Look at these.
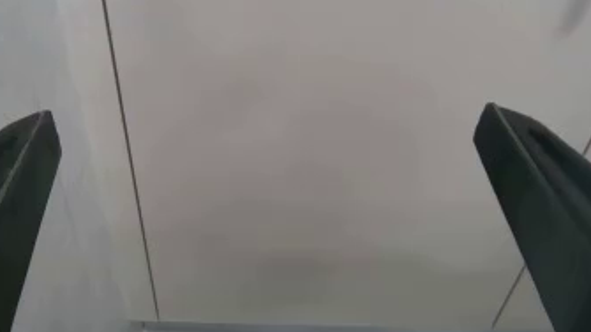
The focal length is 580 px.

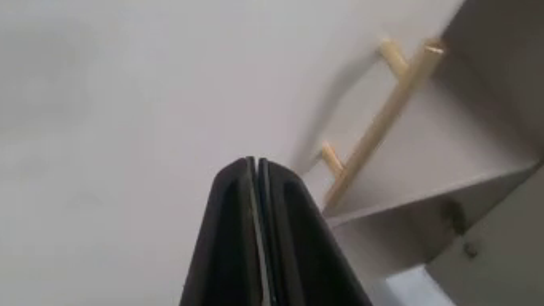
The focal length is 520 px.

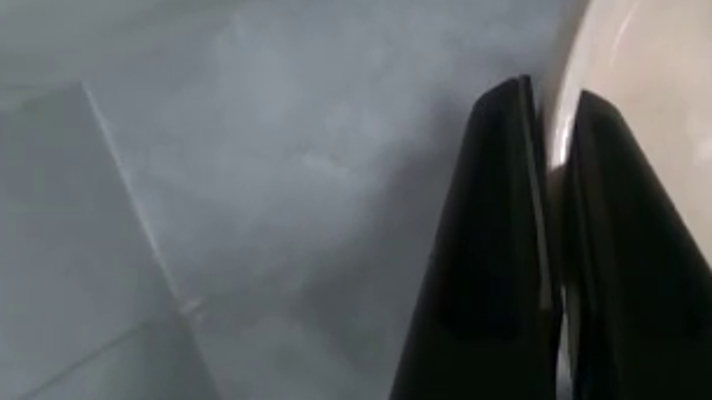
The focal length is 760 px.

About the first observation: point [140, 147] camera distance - 0.635m
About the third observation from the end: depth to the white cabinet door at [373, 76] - 0.608m
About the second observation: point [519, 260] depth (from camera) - 0.782m
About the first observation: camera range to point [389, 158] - 0.698m
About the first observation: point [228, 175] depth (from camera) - 0.686m
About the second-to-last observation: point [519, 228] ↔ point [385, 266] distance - 0.238m
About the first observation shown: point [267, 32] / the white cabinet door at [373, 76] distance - 0.125m
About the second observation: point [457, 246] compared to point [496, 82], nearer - Point [496, 82]
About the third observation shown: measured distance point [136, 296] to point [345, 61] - 0.277m
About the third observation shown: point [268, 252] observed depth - 0.742m
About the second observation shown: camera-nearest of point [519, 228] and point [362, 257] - Point [519, 228]
